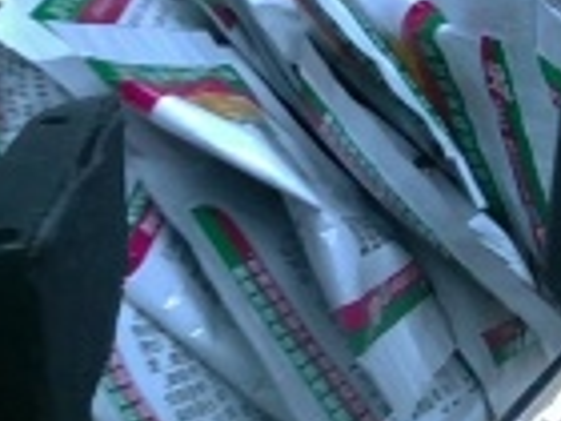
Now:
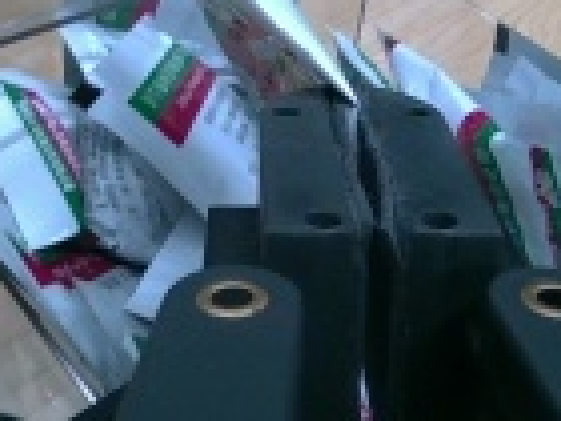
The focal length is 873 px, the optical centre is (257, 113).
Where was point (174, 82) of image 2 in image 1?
out of view
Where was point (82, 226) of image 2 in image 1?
out of view
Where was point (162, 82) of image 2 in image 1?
out of view
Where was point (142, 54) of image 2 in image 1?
out of view
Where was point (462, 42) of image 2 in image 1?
out of view
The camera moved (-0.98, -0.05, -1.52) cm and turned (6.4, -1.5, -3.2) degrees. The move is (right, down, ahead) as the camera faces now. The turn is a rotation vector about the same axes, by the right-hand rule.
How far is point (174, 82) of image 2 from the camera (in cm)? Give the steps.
In image 1: out of view, so can't triangulate
Estimated depth ≈ 19.5 cm
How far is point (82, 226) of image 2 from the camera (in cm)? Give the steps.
In image 1: out of view, so can't triangulate
Estimated depth ≈ 16.8 cm
